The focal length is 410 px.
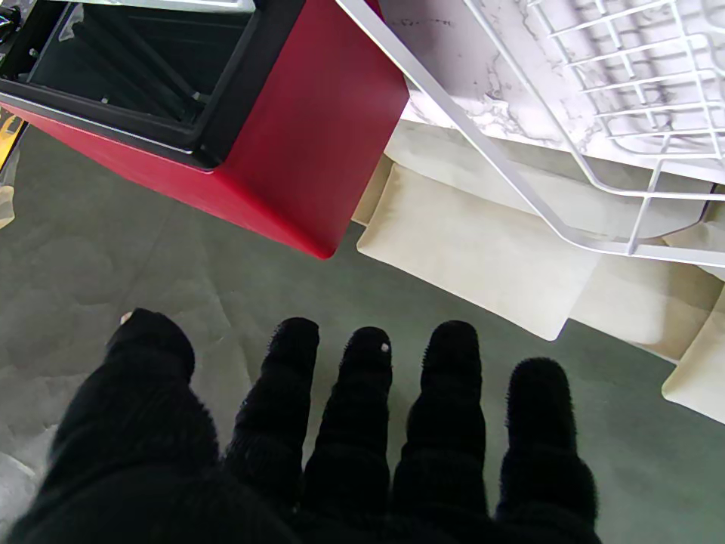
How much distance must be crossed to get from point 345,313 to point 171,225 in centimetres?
36.9

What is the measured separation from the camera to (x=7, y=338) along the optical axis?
746 mm

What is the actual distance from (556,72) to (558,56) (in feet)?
0.051

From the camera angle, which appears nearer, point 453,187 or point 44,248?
point 453,187

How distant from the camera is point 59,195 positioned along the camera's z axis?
79.5 cm

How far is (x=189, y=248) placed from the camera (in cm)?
72.0

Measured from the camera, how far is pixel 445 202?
620mm

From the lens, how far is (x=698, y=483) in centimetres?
46.4

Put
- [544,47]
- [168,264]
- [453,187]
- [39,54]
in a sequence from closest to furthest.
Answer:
1. [544,47]
2. [39,54]
3. [453,187]
4. [168,264]

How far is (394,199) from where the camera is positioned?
2.118 ft

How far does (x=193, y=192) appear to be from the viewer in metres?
0.335

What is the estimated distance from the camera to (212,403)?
64.9 cm

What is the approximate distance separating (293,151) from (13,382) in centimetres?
81.3

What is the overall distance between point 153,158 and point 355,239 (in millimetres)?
413

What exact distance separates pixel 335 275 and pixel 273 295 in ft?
0.366

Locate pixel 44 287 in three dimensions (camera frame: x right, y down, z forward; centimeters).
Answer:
(-62.1, 3.0, 75.6)

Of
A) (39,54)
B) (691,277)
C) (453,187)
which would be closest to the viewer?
(39,54)

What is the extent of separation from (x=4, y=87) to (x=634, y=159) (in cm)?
53.3

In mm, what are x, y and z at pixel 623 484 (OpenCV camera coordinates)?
(300, 246, 487)

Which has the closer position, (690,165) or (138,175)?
(690,165)

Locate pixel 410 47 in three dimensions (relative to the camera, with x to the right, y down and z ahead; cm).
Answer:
(4.1, -19.4, 37.0)

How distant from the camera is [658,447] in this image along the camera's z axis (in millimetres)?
484
